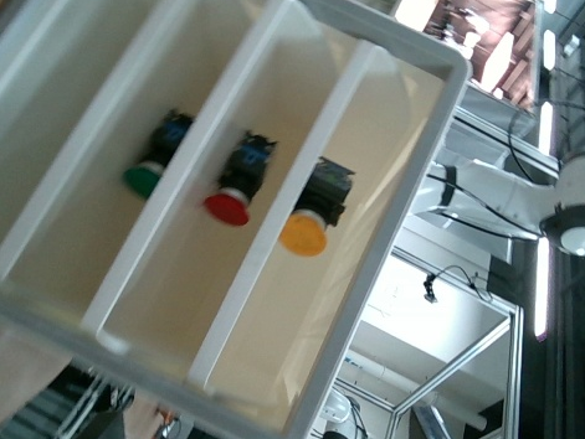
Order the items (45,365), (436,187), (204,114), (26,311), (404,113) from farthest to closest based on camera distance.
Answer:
1. (436,187)
2. (45,365)
3. (404,113)
4. (204,114)
5. (26,311)

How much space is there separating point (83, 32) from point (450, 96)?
262 mm

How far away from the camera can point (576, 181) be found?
0.74 m

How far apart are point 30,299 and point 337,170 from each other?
23.4 cm

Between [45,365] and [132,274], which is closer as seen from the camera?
[132,274]

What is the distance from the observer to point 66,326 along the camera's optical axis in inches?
10.65

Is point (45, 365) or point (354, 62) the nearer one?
point (354, 62)

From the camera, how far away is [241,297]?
283mm

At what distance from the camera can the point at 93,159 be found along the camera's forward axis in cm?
32.0

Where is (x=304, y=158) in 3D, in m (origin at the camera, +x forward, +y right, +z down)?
(0.308, 0.008, -0.039)

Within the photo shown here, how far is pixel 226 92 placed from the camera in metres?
0.31

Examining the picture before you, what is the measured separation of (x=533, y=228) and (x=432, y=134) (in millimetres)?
586

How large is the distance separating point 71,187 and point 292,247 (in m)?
0.15

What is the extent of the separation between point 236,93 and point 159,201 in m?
0.09

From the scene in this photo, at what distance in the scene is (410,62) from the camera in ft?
1.08

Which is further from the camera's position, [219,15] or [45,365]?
[45,365]

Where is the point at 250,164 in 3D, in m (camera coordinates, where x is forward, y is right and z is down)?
(0.412, -0.036, -0.047)

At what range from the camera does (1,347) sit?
1.704 ft

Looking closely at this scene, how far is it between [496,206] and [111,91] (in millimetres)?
692

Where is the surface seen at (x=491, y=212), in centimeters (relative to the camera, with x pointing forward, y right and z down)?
(83.3, 34.7, -1.2)

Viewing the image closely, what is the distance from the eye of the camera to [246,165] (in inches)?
16.15

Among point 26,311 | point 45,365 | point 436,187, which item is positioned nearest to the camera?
point 26,311

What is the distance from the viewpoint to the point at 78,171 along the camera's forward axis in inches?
12.16
